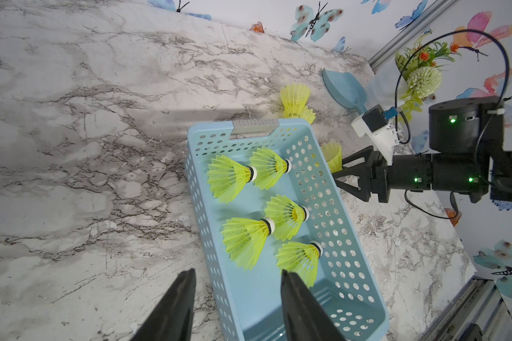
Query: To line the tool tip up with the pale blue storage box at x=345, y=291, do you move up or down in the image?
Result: down
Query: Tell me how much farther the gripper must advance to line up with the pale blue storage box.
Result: 127 mm
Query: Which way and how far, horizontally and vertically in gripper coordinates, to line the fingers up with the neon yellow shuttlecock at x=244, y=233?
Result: 11 mm to the right; 103 mm down
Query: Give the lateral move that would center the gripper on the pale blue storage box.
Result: 164 mm to the right
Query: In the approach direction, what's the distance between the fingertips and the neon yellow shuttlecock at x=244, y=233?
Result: 135 mm
